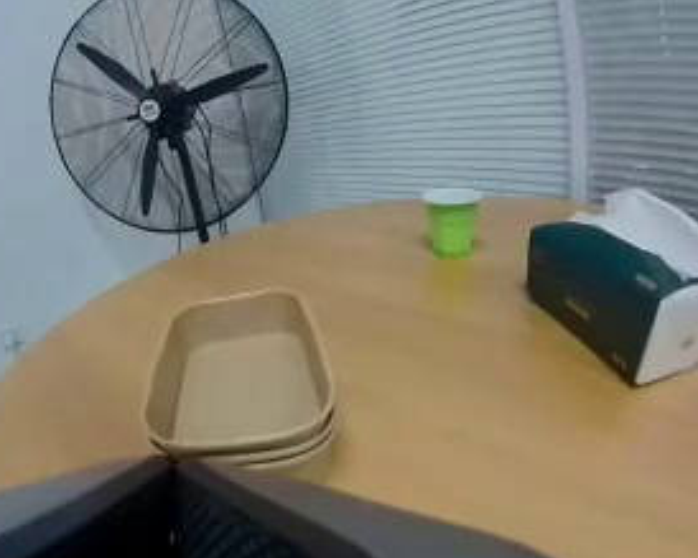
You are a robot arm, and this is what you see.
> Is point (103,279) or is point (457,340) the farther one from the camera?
point (103,279)
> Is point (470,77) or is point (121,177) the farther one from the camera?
point (121,177)
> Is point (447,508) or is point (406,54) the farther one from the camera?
point (406,54)
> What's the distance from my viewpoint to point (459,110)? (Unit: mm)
870
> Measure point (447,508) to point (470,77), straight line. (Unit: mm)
842
